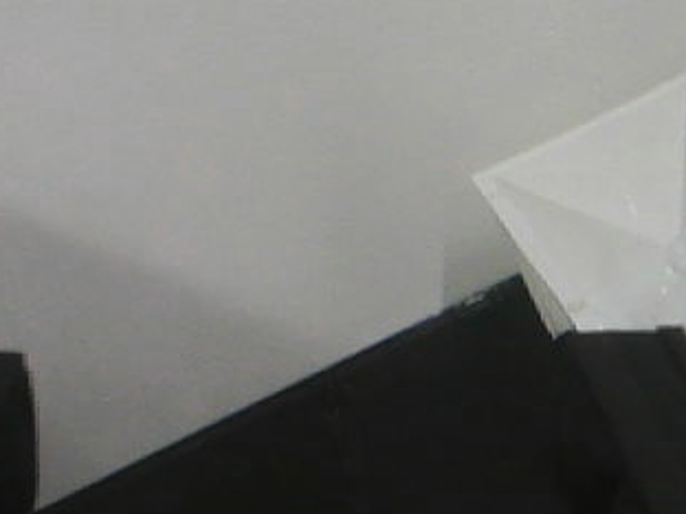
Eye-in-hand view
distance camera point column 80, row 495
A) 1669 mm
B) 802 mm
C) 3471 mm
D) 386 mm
B
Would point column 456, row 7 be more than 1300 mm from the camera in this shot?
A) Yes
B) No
B
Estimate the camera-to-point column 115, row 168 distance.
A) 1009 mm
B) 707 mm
B
